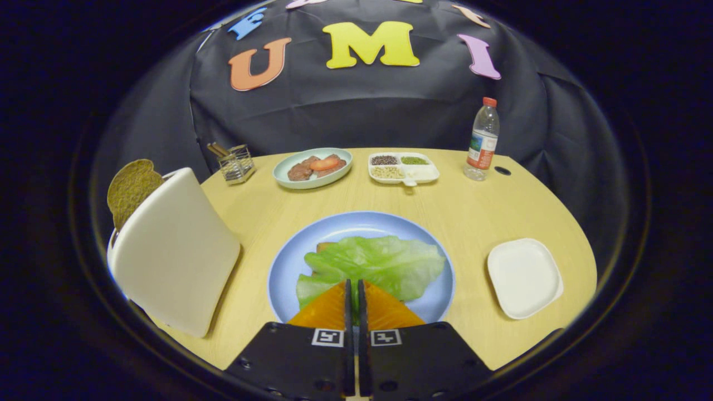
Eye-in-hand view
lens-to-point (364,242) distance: 18.4 cm
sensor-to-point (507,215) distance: 26.4 cm
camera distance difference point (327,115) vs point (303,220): 31.3 cm
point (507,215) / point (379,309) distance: 32.7 cm
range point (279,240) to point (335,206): 12.3 cm
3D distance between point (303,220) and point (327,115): 52.9 cm
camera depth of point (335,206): 32.4 cm
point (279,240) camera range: 25.0 cm
